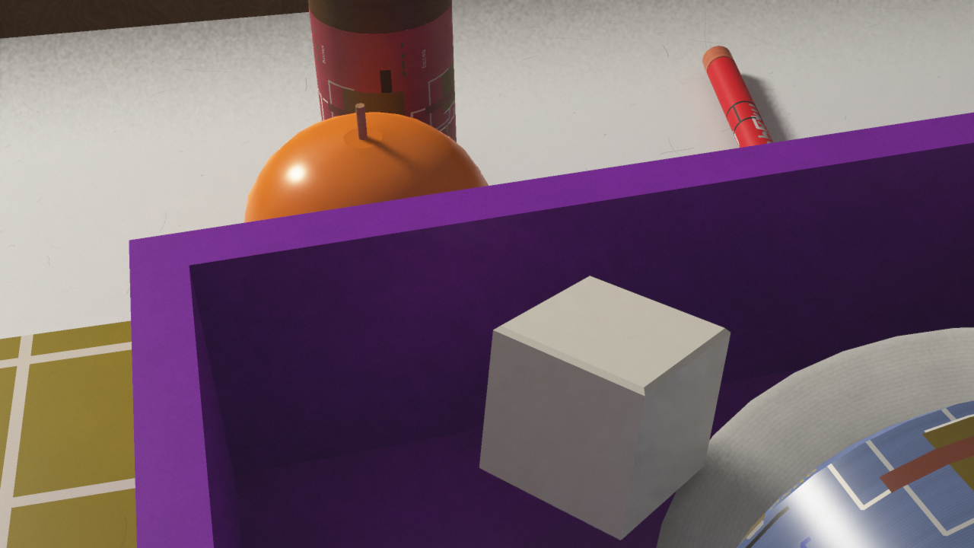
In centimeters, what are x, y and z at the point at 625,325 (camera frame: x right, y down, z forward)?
(2.8, 1.0, 24.4)

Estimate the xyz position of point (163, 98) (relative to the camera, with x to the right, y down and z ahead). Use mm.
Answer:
(-129, -70, 484)

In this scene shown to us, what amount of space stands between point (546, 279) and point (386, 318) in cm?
4.2

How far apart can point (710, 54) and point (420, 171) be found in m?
0.20

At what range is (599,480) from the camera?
23.4 cm

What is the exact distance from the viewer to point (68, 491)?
32.5 cm

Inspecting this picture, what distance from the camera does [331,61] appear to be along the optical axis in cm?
37.3

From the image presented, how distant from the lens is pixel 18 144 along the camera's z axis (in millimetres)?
458

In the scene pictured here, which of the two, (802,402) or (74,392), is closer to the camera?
(802,402)

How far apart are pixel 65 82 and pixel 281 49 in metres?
0.09

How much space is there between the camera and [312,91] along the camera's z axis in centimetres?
48.6

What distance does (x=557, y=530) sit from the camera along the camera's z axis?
30.8 centimetres

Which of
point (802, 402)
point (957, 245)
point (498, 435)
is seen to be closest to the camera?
point (498, 435)

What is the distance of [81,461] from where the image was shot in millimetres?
333

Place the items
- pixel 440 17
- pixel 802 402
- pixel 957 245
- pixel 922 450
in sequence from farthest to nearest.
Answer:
pixel 440 17
pixel 957 245
pixel 802 402
pixel 922 450

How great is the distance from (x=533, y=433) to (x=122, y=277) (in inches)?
8.00

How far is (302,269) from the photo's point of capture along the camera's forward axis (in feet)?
0.94

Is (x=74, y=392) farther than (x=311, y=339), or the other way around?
(x=74, y=392)

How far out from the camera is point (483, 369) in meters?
0.32

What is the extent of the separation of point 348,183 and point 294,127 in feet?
0.50

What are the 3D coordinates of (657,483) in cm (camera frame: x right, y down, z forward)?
(3.4, 4.2, 24.2)

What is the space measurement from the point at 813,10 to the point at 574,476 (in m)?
0.36
